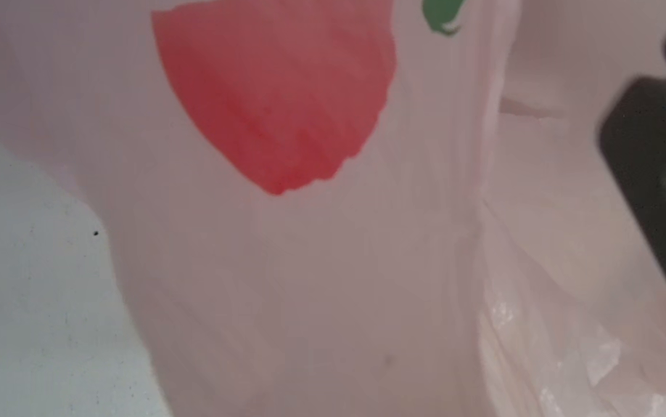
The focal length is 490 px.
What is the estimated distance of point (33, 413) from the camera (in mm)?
225

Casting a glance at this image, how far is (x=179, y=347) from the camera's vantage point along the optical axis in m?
0.236

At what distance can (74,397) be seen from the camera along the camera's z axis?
0.229m

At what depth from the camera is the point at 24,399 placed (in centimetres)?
22.4

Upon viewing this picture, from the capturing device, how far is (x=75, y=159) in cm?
22.1

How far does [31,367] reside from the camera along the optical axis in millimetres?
224

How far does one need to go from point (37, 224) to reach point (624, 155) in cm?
21.7

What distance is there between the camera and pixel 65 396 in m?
0.228

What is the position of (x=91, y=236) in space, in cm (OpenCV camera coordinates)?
(-9.3, 1.0, 22.6)

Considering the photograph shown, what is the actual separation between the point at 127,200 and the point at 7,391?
0.079 m

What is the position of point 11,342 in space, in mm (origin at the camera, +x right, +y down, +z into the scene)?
(-118, 47, 222)

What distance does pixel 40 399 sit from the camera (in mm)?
226

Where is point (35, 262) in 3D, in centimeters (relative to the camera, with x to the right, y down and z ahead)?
(-11.0, 1.9, 22.2)

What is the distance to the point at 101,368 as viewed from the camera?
0.756ft
